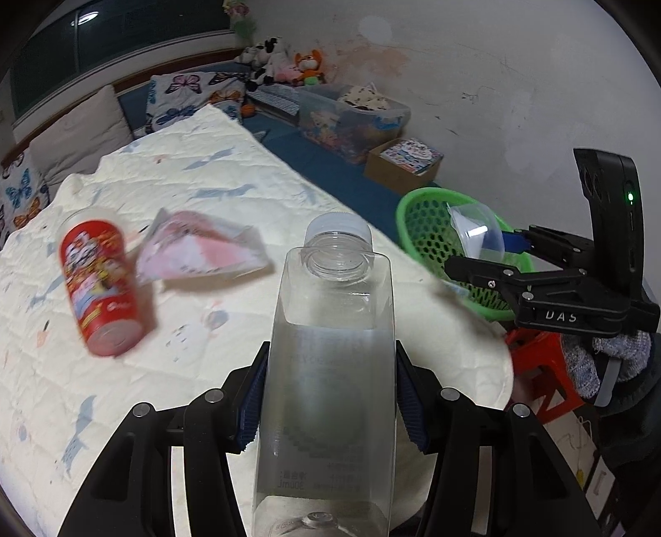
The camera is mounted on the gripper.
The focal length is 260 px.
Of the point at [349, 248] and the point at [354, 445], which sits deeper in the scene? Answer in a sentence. Depth comparison of the point at [349, 248] and the point at [354, 445]: the farther is the point at [349, 248].
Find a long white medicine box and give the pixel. No long white medicine box in view, so I can't say.
